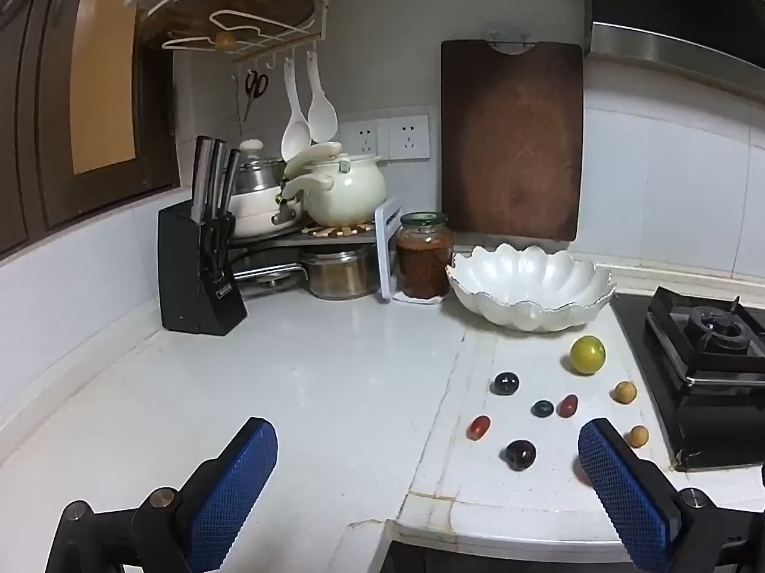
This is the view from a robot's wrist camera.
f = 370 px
If someone at the camera is told to take the leftmost of the two, which do they pick, the knife block at [198, 302] or the jar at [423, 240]?
The knife block

Suppose the jar leans over sideways onto the knife block at [198, 302]. Which side of the jar should be propped, right or left, camera's view?
Left

Does the white scalloped bowl at [528, 289] fall inside the right half of the frame?
Yes

Suppose someone pokes the white scalloped bowl at [528, 289] so it slides left in the picture; does it go away from the centre or toward the centre of the frame?
Toward the centre

